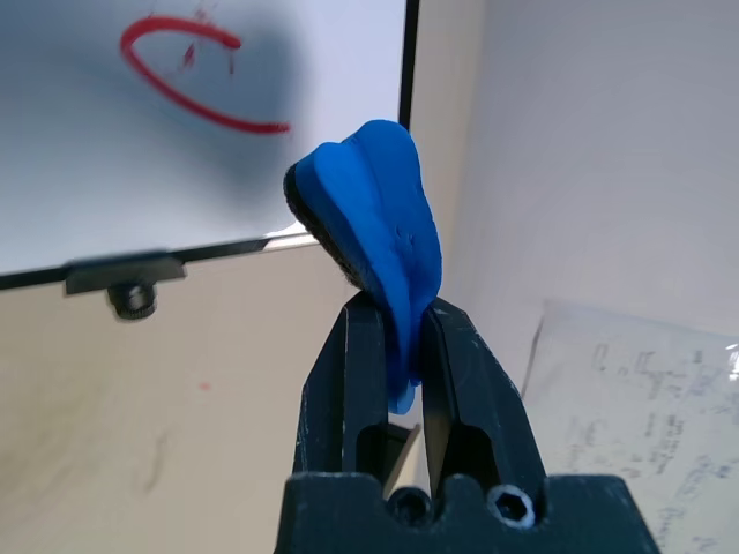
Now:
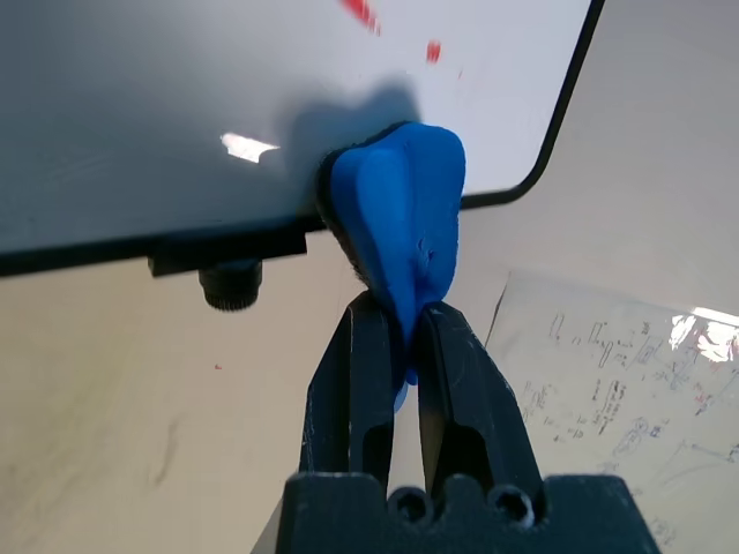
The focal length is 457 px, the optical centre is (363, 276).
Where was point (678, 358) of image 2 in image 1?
[737, 389]
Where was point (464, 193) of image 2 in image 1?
hidden
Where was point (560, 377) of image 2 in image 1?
[608, 412]
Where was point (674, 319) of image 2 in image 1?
[729, 346]
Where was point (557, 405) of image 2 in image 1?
[607, 442]
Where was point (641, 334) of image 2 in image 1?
[693, 363]
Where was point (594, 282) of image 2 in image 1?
[634, 310]
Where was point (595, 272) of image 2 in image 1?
[635, 300]
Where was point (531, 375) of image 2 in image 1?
[577, 410]
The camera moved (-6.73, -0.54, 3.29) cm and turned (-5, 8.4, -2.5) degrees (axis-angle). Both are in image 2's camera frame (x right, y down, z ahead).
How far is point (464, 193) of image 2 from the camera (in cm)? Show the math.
Match in image 1: hidden, so can't triangulate
Depth ≈ 14.4 cm
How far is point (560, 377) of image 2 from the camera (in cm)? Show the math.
Match in image 1: (608, 412)
Lens distortion: small
With the camera's turn undone = (608, 412) rotated by (5, -8.4, 2.5) degrees = (519, 371)
Parallax in x = 519 - 560 = -41 px
Pixels from centre = 519 - 363 = 156 px
Depth = (focal length · move right - pixels from centre · move ahead) / parallax = (457 · (-6.73) - 156 · 3.29) / (-41) = (-3075.61 - 513.24) / (-41) = -3588.85 / (-41) = 87.5 cm
